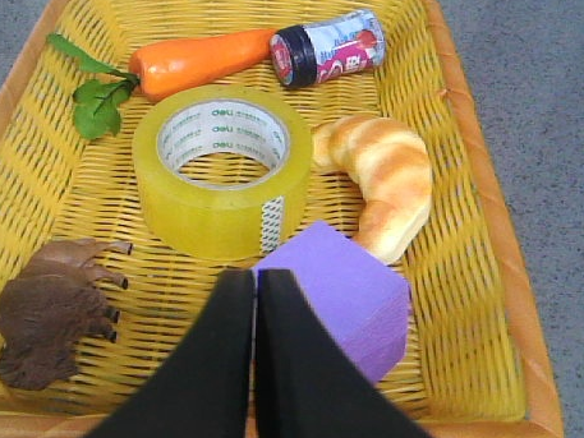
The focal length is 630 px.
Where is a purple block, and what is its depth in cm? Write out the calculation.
Pixel: (357, 295)
Edges: (291, 238), (406, 348)
Apparent span = √((406 − 291)² + (348 − 238)²) = 159 px
Physical span ≈ 7.5 cm
Distance from the camera = focal length × physical span ÷ apparent span = 630 × 7.5 ÷ 159 = 29.7 cm
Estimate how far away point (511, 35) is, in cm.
55.8
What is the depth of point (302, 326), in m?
0.091
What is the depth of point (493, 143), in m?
0.461
